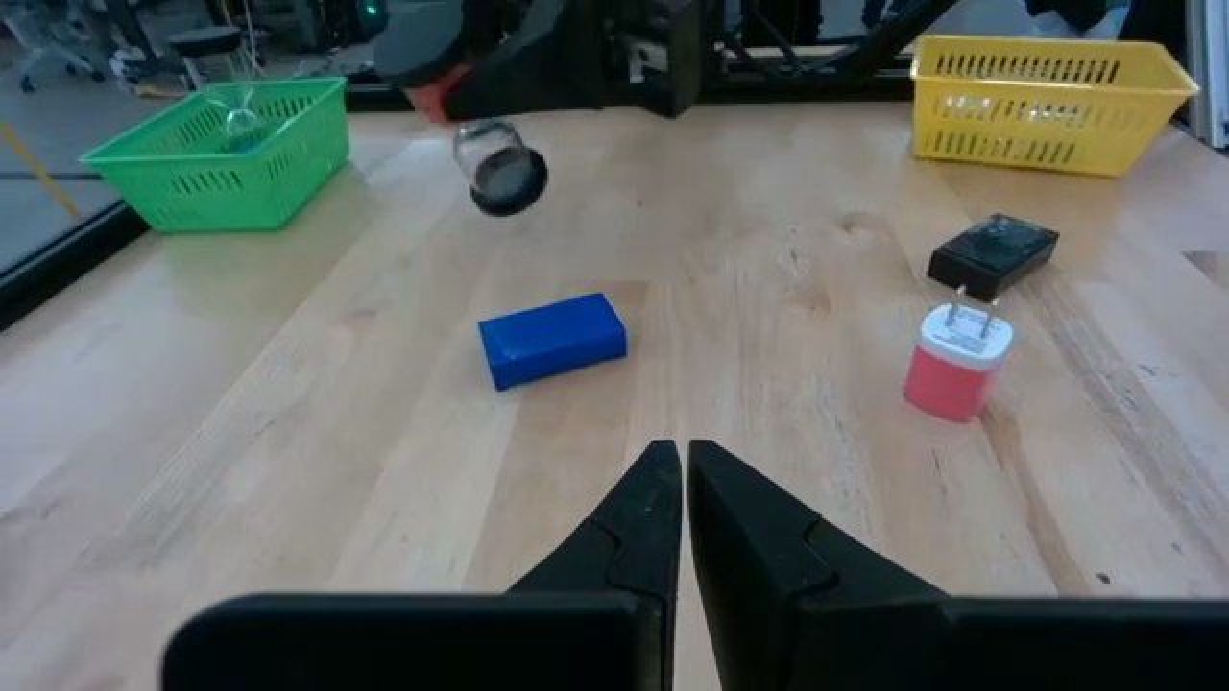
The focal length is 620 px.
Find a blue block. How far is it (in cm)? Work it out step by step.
Pixel: (544, 342)
Opposite edges: (486, 357), (619, 320)
Apparent size = sqrt((619 - 486)**2 + (357 - 320)**2) = 138 px
Physical size ~ 6.1 cm
Distance = focal length * physical size / apparent size = 620 * 6.1 / 138 = 27.4 cm
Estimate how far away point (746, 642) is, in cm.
7.3
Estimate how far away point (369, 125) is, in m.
0.55
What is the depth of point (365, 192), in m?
0.45
